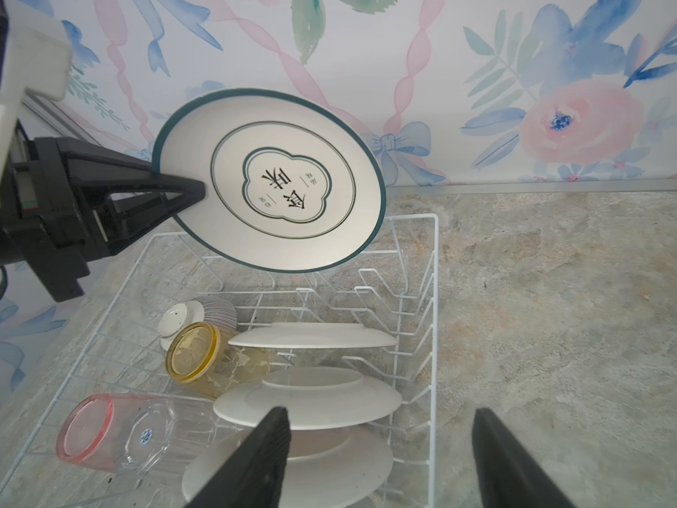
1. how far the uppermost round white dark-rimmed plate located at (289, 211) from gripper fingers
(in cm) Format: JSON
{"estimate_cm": 20.8}
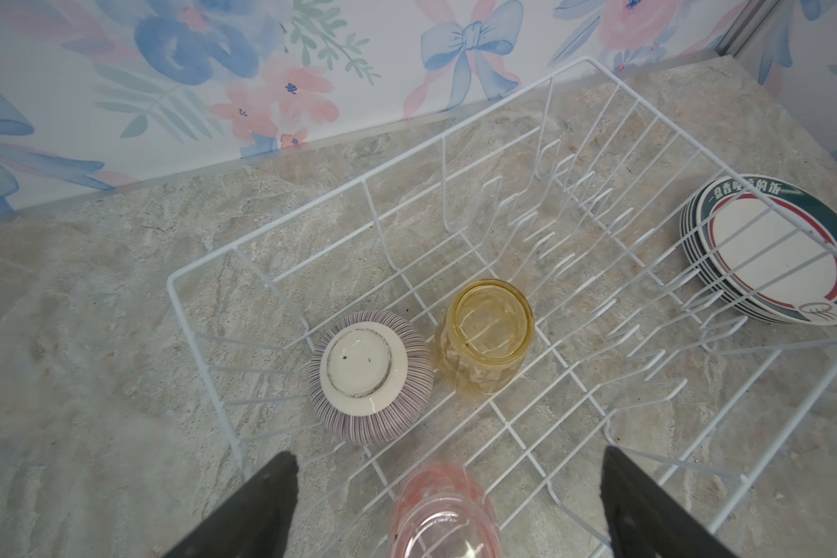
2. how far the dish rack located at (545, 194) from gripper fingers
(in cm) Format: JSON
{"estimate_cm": 38.0}
